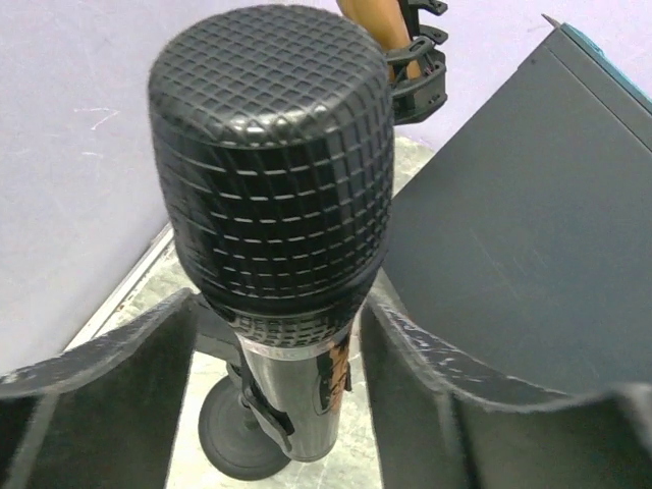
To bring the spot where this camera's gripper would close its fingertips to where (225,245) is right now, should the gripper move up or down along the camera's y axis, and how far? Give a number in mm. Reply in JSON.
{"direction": "up", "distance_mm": 18}

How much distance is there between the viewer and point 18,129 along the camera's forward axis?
12.15 inches

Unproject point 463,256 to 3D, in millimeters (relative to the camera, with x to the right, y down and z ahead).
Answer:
(138, 12, 455)

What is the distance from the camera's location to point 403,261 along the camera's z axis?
51.0cm

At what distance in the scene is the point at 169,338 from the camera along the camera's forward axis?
110 mm

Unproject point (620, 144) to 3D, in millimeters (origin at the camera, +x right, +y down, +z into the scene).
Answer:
(225, -77, 350)

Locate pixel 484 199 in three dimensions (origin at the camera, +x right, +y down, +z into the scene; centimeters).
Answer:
(15.2, -4.4, 43.4)

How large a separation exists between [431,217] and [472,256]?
6.0 centimetres

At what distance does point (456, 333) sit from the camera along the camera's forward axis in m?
0.47

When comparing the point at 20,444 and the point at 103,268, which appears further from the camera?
the point at 103,268

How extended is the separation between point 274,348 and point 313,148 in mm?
55

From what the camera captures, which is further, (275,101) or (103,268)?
(103,268)

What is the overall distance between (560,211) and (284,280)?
37.0 cm

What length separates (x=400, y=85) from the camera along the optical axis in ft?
0.93

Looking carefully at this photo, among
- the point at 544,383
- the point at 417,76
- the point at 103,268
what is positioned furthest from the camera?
the point at 103,268

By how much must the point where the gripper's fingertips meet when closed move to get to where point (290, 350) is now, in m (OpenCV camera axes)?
(0.008, 0.007, -0.044)

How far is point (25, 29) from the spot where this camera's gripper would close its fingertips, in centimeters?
27.7

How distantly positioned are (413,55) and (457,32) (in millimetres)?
323

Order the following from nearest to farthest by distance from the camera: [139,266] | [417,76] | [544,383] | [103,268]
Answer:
[417,76]
[544,383]
[103,268]
[139,266]

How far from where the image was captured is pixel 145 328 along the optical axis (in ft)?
0.33

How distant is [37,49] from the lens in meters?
0.29

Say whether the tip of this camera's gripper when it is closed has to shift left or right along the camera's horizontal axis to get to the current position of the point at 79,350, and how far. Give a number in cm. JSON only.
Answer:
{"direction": "left", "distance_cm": 3.6}

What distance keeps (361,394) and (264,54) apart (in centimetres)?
46.4

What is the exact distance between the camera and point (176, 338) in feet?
0.39

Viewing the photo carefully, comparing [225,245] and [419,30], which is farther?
[419,30]

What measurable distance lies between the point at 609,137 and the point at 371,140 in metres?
0.36

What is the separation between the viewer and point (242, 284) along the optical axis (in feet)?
0.27
